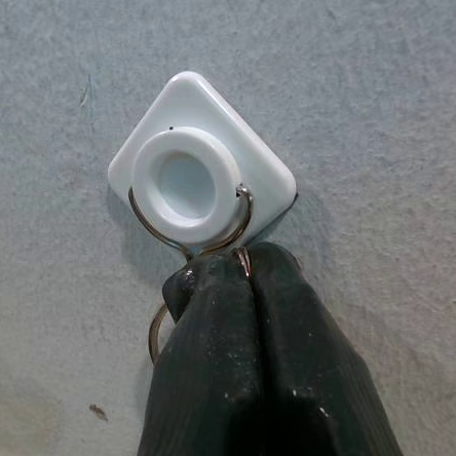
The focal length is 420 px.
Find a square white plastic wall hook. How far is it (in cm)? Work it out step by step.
Pixel: (191, 149)
Endpoints: (143, 117), (254, 235)
Apparent size = √((254 - 143)² + (235 - 117)²) = 162 px
Physical size ≈ 4.0 cm
Depth = focal length × physical size / apparent size = 420 × 4.0 / 162 = 10.4 cm
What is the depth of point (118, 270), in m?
0.135
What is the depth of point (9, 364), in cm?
18.8
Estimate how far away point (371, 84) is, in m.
0.083
